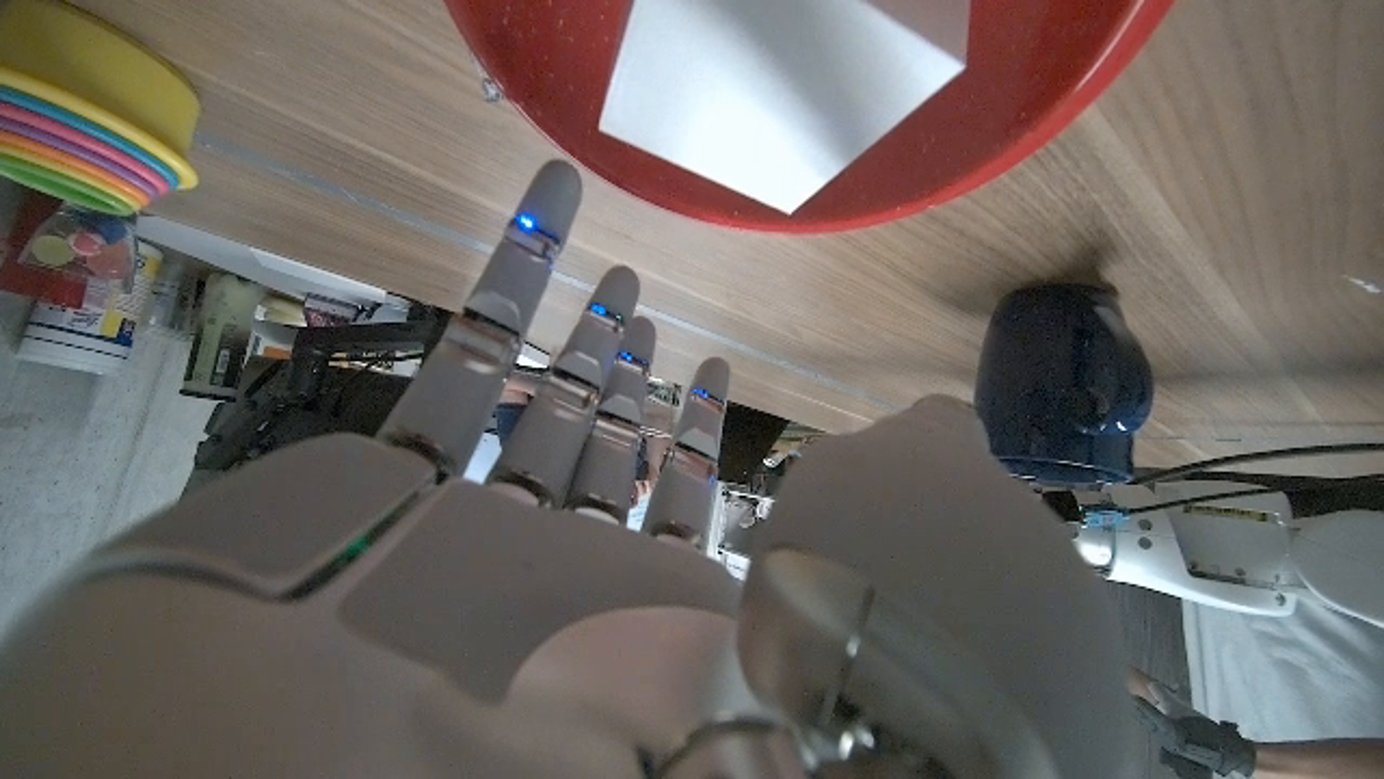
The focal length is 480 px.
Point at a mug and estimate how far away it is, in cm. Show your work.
Pixel: (1062, 371)
Edge pixels: (1065, 282), (1065, 487)
Apparent span = 487 - 282 = 205 px
Real span ≈ 11.9 cm
Depth = focal length × real span / apparent span = 480 × 11.9 / 205 = 27.9 cm
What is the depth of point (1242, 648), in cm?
100.9
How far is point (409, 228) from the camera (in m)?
0.397
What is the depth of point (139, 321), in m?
0.814
